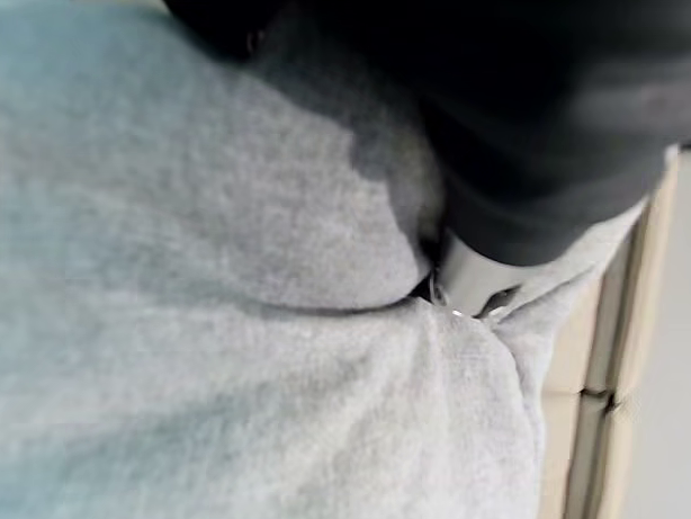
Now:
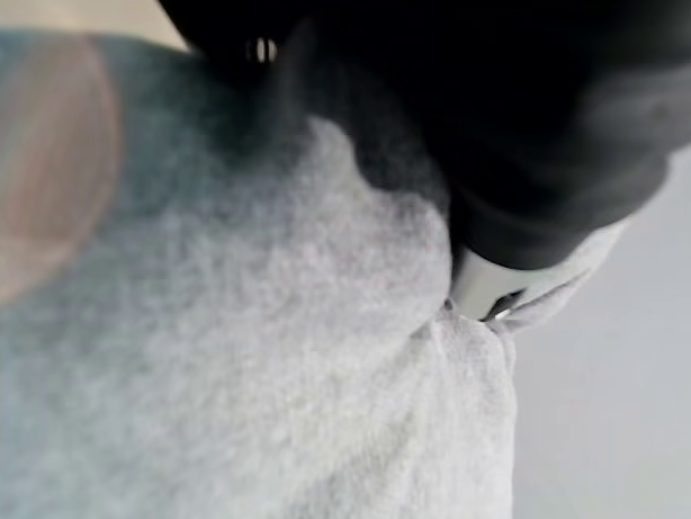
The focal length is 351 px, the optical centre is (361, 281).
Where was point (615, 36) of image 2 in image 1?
on the gripper
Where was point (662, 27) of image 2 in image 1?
on the gripper
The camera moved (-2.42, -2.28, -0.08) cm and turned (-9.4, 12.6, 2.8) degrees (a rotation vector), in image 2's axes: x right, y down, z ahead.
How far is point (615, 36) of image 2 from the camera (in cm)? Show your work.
In image 1: it moves with the camera, so can't triangulate
Depth ≈ 3.8 cm
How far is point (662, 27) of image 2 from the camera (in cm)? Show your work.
In image 1: it moves with the camera, so can't triangulate
Depth ≈ 3.6 cm
